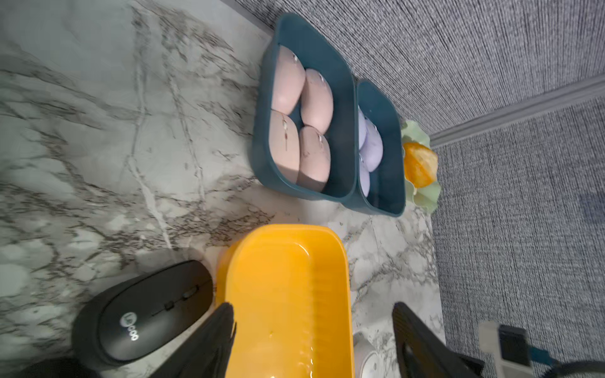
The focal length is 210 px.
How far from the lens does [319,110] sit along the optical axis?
13.47 inches

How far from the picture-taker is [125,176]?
193 millimetres

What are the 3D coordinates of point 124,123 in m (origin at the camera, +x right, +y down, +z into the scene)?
(-0.173, -0.061, 0.198)

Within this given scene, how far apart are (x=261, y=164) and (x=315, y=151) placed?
0.317 feet

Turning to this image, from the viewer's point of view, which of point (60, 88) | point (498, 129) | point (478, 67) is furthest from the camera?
point (498, 129)

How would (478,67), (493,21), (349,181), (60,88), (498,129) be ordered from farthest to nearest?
(498,129), (478,67), (493,21), (349,181), (60,88)

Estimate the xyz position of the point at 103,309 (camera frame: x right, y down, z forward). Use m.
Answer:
(-0.153, 0.081, 0.156)

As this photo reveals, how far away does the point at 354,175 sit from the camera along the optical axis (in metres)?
0.32

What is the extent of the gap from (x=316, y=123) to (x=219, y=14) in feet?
0.61

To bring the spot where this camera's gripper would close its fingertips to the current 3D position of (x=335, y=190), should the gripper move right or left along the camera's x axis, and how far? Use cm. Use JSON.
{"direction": "right", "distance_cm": 4.2}

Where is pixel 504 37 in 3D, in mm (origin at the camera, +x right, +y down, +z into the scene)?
(377, -280, 407)

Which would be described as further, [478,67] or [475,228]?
[475,228]

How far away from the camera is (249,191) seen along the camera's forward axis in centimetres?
27.3

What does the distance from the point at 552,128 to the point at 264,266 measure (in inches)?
30.70

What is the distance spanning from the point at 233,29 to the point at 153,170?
0.709 ft

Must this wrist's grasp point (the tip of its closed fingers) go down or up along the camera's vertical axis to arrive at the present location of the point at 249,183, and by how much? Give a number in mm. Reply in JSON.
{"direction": "up", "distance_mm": 61}

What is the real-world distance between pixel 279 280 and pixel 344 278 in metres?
0.09

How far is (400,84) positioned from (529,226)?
1.594 feet

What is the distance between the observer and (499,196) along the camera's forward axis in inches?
23.73

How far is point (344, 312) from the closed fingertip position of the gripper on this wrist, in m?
0.20

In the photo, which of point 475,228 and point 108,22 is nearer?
point 108,22

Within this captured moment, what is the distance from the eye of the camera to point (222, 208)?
246 mm

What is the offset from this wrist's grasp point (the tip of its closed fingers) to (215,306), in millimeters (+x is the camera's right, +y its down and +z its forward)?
(-95, 58, 119)

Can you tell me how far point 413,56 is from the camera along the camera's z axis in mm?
444

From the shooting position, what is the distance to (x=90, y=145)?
18.1cm

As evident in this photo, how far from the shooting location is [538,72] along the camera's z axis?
48.5 centimetres

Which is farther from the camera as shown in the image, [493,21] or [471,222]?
[471,222]
